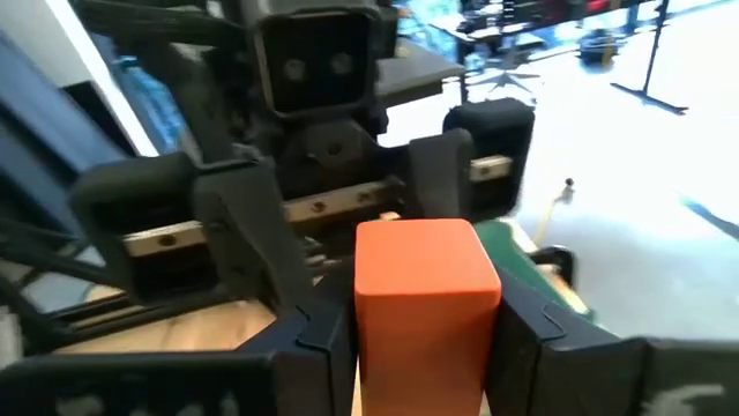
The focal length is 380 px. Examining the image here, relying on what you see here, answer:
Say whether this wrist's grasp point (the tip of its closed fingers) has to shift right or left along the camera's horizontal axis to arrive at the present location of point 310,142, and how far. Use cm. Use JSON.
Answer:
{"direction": "left", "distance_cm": 3.7}

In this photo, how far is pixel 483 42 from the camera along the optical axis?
2.037m

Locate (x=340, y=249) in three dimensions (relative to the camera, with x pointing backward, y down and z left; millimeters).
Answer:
(-166, 18, 16)

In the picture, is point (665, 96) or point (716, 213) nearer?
point (716, 213)

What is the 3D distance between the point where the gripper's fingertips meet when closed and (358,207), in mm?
55

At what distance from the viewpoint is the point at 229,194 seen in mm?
133

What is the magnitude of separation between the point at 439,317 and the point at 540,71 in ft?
12.336

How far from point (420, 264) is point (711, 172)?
2548 mm

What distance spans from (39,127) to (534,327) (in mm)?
3224

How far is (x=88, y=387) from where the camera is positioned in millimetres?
37

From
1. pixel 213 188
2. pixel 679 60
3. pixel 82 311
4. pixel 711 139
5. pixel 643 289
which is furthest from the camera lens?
pixel 679 60

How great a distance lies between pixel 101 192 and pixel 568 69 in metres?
4.032

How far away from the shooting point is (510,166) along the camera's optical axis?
0.166 metres

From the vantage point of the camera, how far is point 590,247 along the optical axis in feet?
5.509

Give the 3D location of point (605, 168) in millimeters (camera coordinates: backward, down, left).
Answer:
(-2138, -235, -1313)

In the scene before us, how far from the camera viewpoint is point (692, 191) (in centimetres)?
185.1

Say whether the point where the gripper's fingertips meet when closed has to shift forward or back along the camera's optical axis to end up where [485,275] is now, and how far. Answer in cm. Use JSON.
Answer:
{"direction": "back", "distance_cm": 2.9}

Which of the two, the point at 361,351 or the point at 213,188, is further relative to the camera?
the point at 213,188

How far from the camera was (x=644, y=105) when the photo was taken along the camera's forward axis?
266.1cm

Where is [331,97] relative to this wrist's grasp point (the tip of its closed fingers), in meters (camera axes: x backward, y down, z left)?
(-0.030, -0.060, 0.027)

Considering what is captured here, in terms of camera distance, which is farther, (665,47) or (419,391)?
(665,47)

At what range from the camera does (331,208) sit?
0.155m

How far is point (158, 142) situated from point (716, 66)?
4.619 meters

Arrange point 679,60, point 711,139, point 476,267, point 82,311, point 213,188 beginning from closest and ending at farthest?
point 476,267 → point 213,188 → point 82,311 → point 711,139 → point 679,60

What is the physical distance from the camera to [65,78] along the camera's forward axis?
107.42 inches

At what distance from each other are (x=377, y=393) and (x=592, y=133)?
2846 millimetres

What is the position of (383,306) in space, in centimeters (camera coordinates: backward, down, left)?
(-7.8, 2.0, -0.1)
